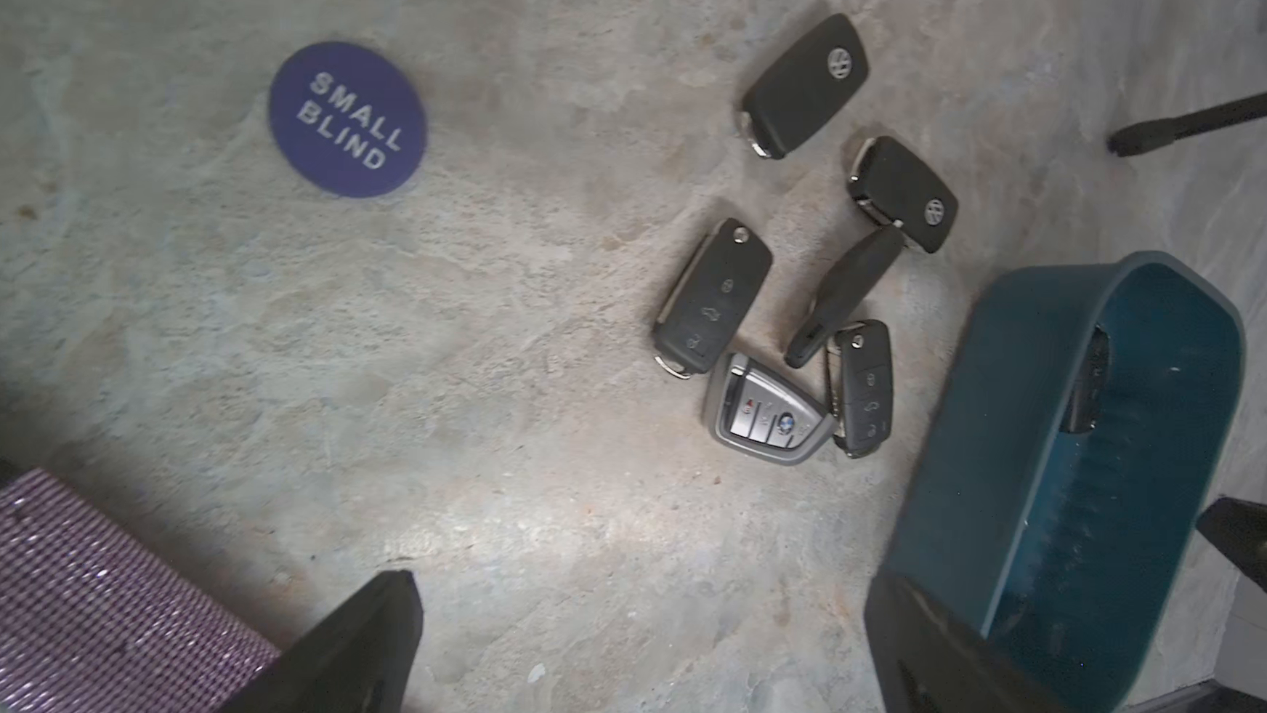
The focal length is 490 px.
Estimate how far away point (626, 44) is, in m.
0.197
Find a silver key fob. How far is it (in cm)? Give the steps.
Position in the image: (767, 420)
Edge pixels: (745, 451), (786, 380)
Span in the image = √((786 − 745)² + (451 − 380)²) = 82 px
Actual span ≈ 3.7 cm
Distance = focal length × actual span / span in the image = 490 × 3.7 / 82 = 22.1 cm
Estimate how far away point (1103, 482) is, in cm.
32.0
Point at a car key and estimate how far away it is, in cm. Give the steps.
Position in the image: (806, 86)
Edge pixels: (749, 140), (858, 38)
Span in the image = √((858 − 749)² + (140 − 38)²) = 149 px
Actual span ≈ 6.6 cm
Distance = focal length × actual span / span in the image = 490 × 6.6 / 149 = 21.7 cm
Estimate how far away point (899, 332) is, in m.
0.271
